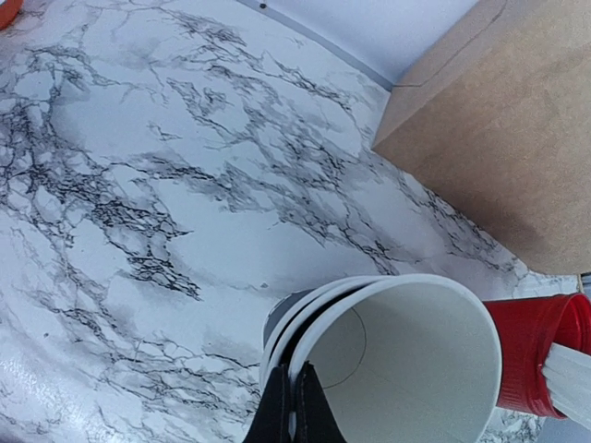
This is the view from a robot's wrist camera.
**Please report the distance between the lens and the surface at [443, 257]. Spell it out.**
thirty-three centimetres

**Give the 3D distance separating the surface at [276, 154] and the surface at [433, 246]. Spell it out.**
twenty centimetres

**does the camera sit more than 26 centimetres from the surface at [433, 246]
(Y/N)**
Y

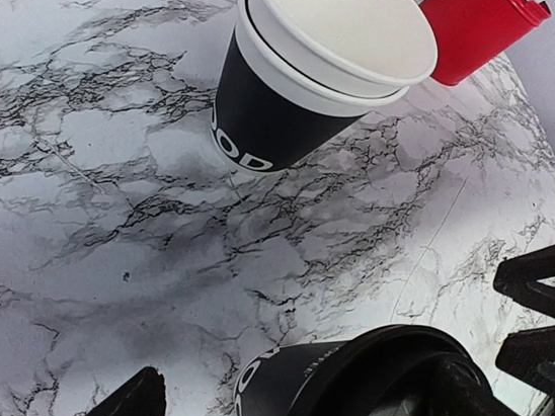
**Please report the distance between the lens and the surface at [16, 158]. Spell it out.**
sixteen centimetres

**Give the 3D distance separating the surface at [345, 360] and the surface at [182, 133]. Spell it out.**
seventeen centimetres

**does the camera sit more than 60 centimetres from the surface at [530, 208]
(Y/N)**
N

